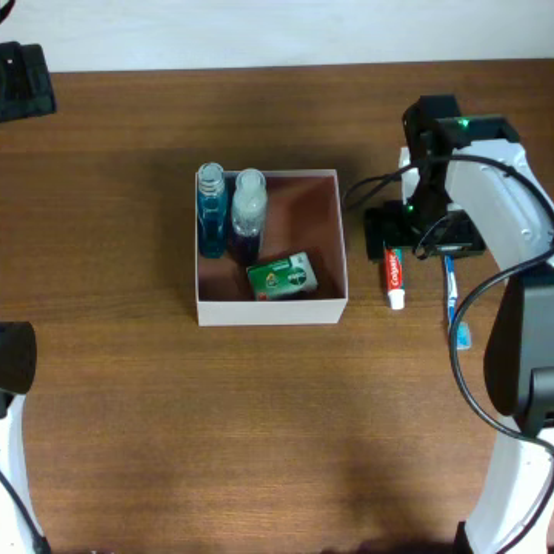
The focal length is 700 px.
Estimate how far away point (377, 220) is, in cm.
87.2
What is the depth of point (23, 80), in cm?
65.4
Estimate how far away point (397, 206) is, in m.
0.856
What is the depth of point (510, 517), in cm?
62.8
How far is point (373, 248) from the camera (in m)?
0.863
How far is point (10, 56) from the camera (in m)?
0.649
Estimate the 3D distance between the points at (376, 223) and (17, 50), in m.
0.462
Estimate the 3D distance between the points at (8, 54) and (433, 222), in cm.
48.0
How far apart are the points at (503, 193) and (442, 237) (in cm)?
22.7
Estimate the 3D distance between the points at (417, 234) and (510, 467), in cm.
30.9
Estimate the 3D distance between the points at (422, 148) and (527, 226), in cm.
16.6
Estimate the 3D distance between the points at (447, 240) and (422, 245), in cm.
3.0
